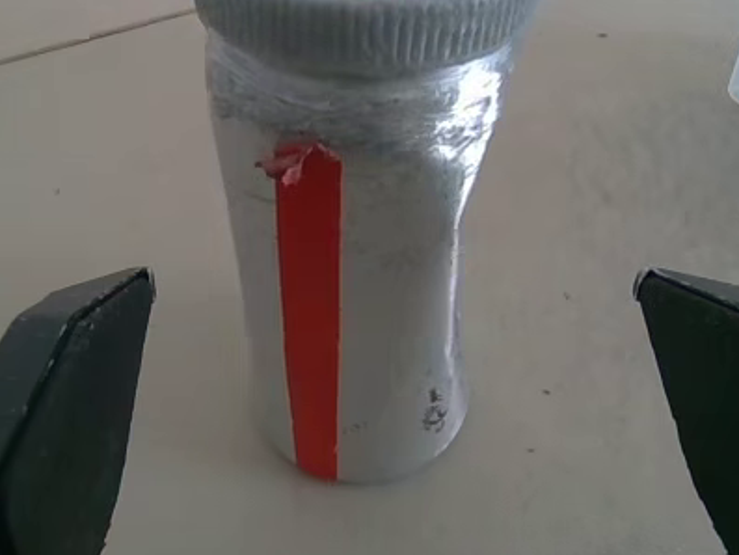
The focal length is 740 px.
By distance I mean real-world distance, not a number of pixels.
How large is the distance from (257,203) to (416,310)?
0.033 m

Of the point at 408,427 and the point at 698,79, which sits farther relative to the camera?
the point at 698,79

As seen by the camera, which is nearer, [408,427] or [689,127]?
[408,427]

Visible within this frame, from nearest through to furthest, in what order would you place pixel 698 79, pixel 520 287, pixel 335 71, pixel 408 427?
pixel 335 71 → pixel 408 427 → pixel 520 287 → pixel 698 79

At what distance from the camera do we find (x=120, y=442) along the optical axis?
0.285 ft

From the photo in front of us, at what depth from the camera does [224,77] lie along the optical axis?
0.311ft

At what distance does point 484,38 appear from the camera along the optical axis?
3.54 inches

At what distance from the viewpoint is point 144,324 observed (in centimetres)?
10.4

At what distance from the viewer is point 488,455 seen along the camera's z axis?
165 mm

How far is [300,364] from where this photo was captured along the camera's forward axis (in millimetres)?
130

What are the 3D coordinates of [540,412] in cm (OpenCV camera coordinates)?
(3.9, 3.1, 17.3)

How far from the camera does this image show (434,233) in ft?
0.368

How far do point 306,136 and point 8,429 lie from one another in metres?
0.051

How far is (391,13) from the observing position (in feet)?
0.272

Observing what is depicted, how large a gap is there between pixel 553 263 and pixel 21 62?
0.216 metres

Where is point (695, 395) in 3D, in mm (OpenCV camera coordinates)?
(40, 14, 92)

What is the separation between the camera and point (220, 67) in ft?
0.311

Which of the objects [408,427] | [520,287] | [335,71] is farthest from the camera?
[520,287]

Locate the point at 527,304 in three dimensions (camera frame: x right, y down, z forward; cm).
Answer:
(4.1, 0.7, 19.6)

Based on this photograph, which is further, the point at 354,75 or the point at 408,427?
the point at 408,427

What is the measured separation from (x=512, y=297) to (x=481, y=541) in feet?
0.225

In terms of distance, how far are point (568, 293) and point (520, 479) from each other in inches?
2.32

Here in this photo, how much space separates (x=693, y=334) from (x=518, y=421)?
3.29 inches
